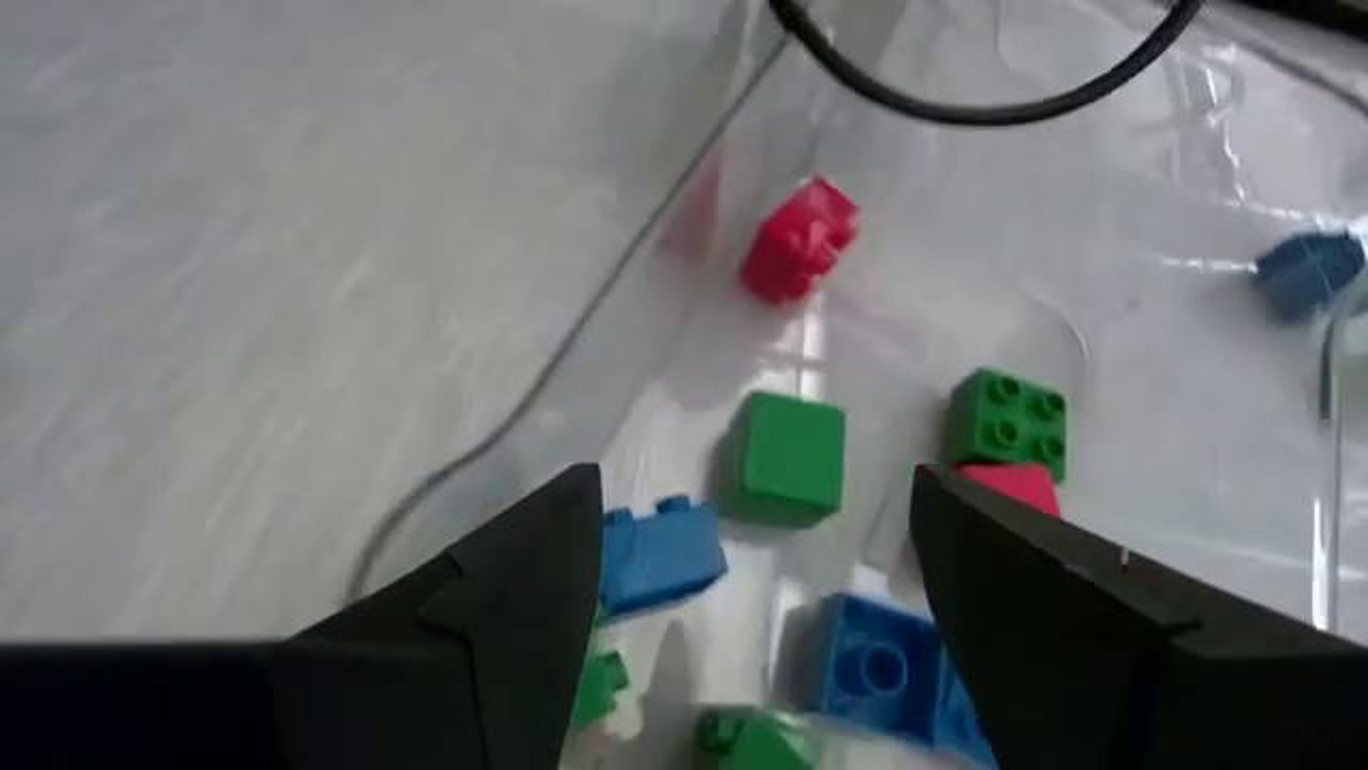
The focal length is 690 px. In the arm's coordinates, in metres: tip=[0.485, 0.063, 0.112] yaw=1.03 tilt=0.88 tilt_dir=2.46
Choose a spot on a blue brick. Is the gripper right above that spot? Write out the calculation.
Blue brick: pixel (659, 550)
Where the gripper would land: (667, 614)
Offset right in the picture ≈ -0.005 m
Offset up in the picture ≈ 0.013 m
Picture right, in the arm's axes = (cos(yaw), sin(yaw)) = (cos(1.03), sin(1.03)) = (0.515, 0.857)
Picture up, in the arm's axes = (-sin(yaw), cos(yaw)) = (-0.857, 0.515)
Move = offset right * picture right + offset up * picture up = -0.005 * (0.515, 0.857) + 0.013 * (-0.857, 0.515) = (-0.014, 0.002) m
Goal = tip + move = (0.485, 0.063) + (-0.014, 0.002) = (0.471, 0.065) m
Length of the move = sqrt((-0.014)^2 + 0.002^2) = 0.014 m
Lined up (within 0.02 m)? 0.014 < 0.02, so yes
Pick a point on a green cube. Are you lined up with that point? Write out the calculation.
Green cube: pixel (789, 454)
Where the gripper would land: (667, 614)
Offset right in the picture ≈ 0.034 m
Offset up in the picture ≈ 0.046 m
Picture right, in the arm's axes = (cos(yaw), sin(yaw)) = (cos(1.03), sin(1.03)) = (0.515, 0.857)
Picture up, in the arm's axes = (-sin(yaw), cos(yaw)) = (-0.857, 0.515)
Move = offset right * picture right + offset up * picture up = 0.034 * (0.515, 0.857) + 0.046 * (-0.857, 0.515) = (-0.022, 0.053) m
Goal = tip + move = (0.485, 0.063) + (-0.022, 0.053) = (0.463, 0.116) m
Length of the move = sqrt((-0.022)^2 + 0.053^2) = 0.057 m
Lined up (within 0.02 m)? 0.057 >= 0.02, so no
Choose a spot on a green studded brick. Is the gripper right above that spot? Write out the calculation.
Green studded brick: pixel (1009, 418)
Where the gripper would land: (667, 614)
Offset right in the picture ≈ 0.111 m
Offset up in the picture ≈ 0.066 m
Picture right, in the arm's axes = (cos(yaw), sin(yaw)) = (cos(1.03), sin(1.03)) = (0.515, 0.857)
Picture up, in the arm's axes = (-sin(yaw), cos(yaw)) = (-0.857, 0.515)
Move = offset right * picture right + offset up * picture up = 0.111 * (0.515, 0.857) + 0.066 * (-0.857, 0.515) = (0.001, 0.129) m
Goal = tip + move = (0.485, 0.063) + (0.001, 0.129) = (0.486, 0.192) m
Length of the move = sqrt(0.001^2 + 0.129^2) = 0.129 m
Lined up (within 0.02 m)? 0.129 >= 0.02, so no
